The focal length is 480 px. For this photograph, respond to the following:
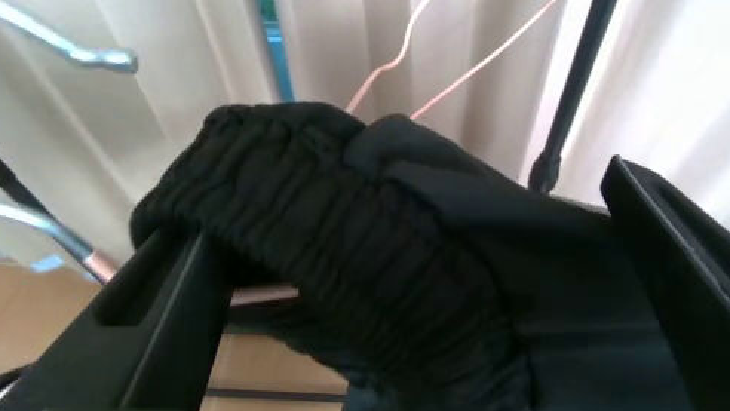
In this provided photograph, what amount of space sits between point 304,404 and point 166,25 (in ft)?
3.090

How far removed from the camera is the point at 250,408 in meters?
1.231

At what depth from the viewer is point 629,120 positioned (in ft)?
2.425

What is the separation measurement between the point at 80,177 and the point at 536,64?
2.872 ft

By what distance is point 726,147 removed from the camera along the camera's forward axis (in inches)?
28.66

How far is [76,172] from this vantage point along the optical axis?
37.82 inches

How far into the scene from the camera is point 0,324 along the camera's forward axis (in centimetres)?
145.2

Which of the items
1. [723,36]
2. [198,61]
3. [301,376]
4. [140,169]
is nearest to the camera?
[723,36]

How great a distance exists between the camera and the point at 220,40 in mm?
713

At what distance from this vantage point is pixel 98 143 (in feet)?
2.915

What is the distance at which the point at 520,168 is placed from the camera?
0.854m

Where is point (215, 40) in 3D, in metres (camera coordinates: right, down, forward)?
(-0.220, -0.244, 0.714)

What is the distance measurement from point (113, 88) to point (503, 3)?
0.624 meters

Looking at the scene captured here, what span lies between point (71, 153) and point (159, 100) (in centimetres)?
23.8

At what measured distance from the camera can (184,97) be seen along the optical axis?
31.80 inches

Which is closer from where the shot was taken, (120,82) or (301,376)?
(120,82)

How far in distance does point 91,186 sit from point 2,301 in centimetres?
80.2

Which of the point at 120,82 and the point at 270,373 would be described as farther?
the point at 270,373

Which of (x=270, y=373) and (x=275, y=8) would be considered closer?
(x=275, y=8)

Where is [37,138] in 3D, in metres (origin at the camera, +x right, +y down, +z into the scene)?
(-0.582, -0.120, 0.876)

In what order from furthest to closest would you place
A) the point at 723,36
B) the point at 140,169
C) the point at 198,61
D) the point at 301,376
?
the point at 301,376
the point at 140,169
the point at 198,61
the point at 723,36

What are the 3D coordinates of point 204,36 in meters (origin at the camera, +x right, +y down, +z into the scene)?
(-0.235, -0.249, 0.709)

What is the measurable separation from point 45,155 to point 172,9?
0.439m
